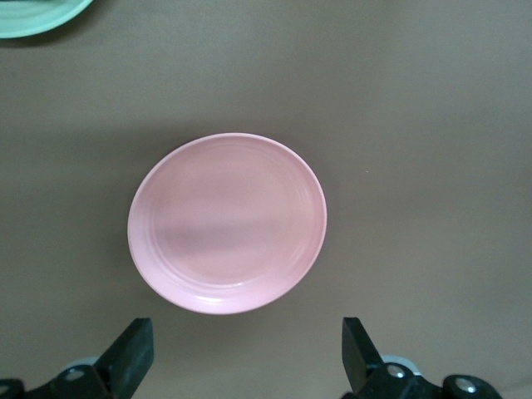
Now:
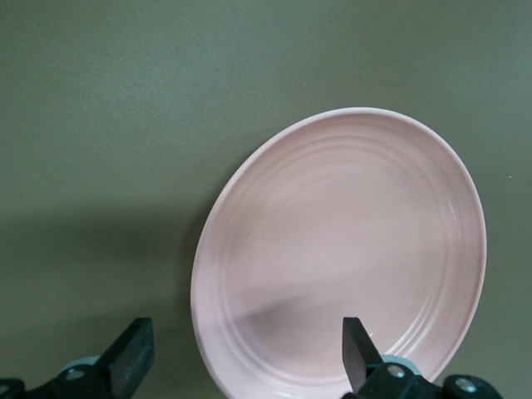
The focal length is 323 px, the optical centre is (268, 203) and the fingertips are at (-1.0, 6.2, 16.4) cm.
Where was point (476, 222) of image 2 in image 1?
[321, 205]
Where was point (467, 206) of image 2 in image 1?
[316, 195]
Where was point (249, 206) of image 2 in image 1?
[166, 183]
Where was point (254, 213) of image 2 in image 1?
[170, 186]
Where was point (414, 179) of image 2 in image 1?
[283, 173]
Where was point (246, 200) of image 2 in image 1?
[163, 180]
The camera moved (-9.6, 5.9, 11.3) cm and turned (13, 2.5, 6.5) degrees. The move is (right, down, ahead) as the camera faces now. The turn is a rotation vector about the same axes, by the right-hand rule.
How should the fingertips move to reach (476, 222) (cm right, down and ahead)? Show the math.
Same point in image 1: (321, 205)
Lens distortion: small
With the camera's turn undone = (321, 205) rotated by (-13, -2.5, -6.5) degrees = (312, 274)
Parallax in x = 312 − 476 = -164 px
Pixels from centre = 312 − 268 = 44 px
Depth = (focal length × move right − pixels from centre × move ahead) / parallax = (323 × (-9.6) − 44 × 11.3) / (-164) = (-3100.8 − 497.2) / (-164) = -3598 / (-164) = 21.9 cm
Right of the camera = (x − centre x) × depth / focal length = (476 − 268) × 21.9 / 323 = 14.1 cm
Down from the camera = (y − centre y) × depth / focal length = (222 − 203) × 21.9 / 323 = 1.3 cm
From the fingertips = (right, down, depth) − fingertips = (14.1, 1.3, 21.9) − (-1.0, 6.2, 16.4) = (15.1, -4.9, 5.5) cm
Between the fingers? no
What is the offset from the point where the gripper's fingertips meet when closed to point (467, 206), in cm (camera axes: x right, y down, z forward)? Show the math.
Same point in image 1: (316, 195)
Lens distortion: small
With the camera's turn undone = (316, 195) rotated by (-13, -2.5, -6.5) degrees = (305, 264)
Parallax in x = 305 − 467 = -162 px
Pixels from centre = 305 − 268 = 37 px
Depth = (focal length × move right − pixels from centre × move ahead) / parallax = (323 × (-9.6) − 37 × 11.3) / (-162) = (-3100.8 − 418.1) / (-162) = -3518.9 / (-162) = 21.7 cm
Right of the camera = (x − centre x) × depth / focal length = (467 − 268) × 21.7 / 323 = 13.4 cm
Down from the camera = (y − centre y) × depth / focal length = (206 − 203) × 21.7 / 323 = 0.2 cm
From the fingertips = (right, down, depth) − fingertips = (13.4, 0.2, 21.7) − (-1.0, 6.2, 16.4) = (14.4, -6.0, 5.3) cm
Between the fingers? no
